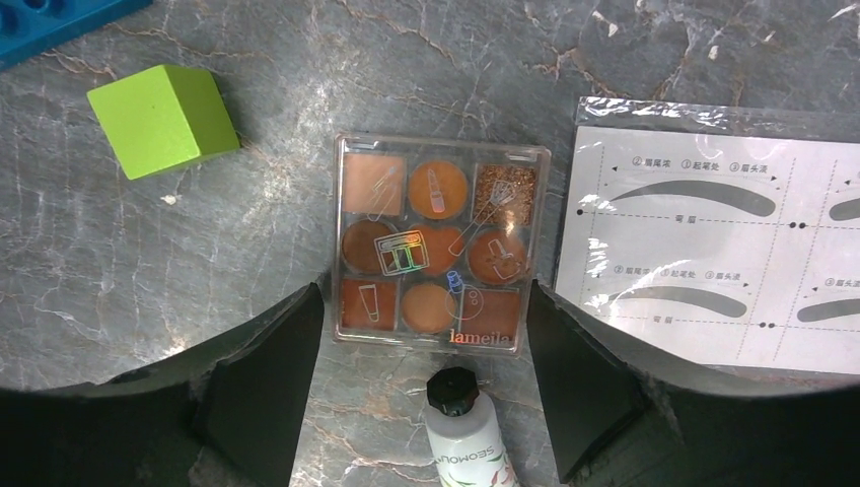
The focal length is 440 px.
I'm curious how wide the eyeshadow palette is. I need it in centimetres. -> Looks like 6.4cm.
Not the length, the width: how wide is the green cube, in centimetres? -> Around 3.2cm, I'd say.
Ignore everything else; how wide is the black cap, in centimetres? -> Close to 1.7cm.
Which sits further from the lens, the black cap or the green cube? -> The black cap, it's more distant.
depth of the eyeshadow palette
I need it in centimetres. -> It's 14.0cm away.
